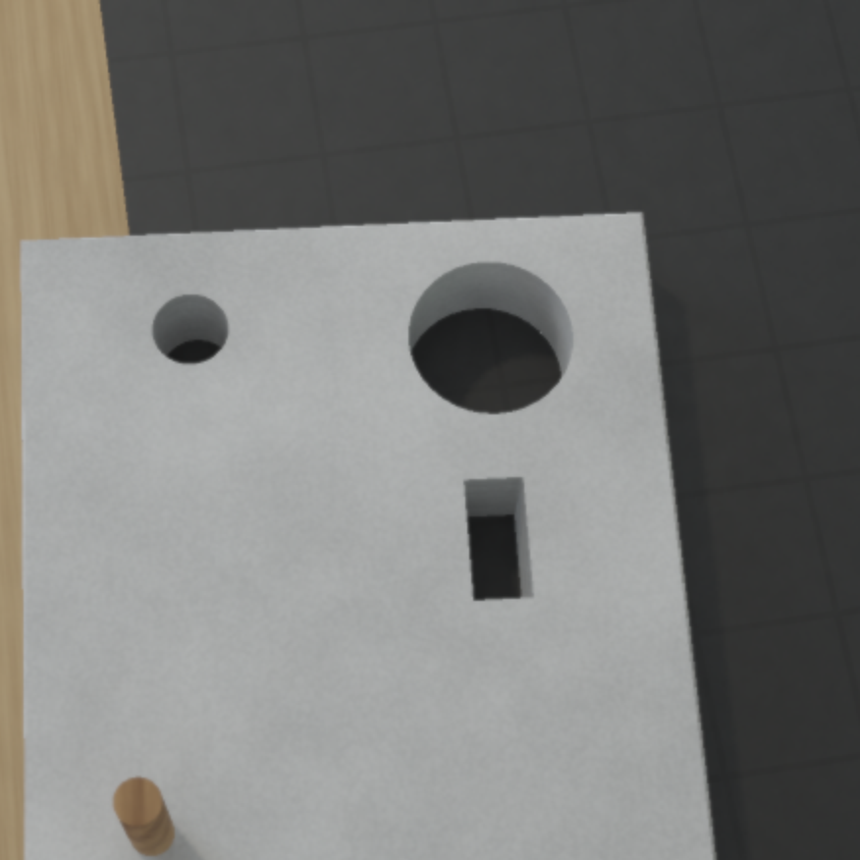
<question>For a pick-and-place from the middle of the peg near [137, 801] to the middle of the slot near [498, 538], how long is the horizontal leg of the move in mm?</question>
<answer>62 millimetres</answer>
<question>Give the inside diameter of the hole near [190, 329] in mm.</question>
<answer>11 millimetres</answer>
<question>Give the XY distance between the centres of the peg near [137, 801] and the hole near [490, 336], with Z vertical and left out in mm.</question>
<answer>84 millimetres</answer>
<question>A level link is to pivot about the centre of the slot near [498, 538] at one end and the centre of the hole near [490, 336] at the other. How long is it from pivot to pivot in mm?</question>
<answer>30 millimetres</answer>
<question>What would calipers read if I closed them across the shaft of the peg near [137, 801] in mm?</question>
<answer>6 millimetres</answer>
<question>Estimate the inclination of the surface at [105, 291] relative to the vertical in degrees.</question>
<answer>90 degrees</answer>
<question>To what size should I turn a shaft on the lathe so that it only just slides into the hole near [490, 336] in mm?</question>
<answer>24 millimetres</answer>
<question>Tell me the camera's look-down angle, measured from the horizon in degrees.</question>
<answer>69 degrees</answer>
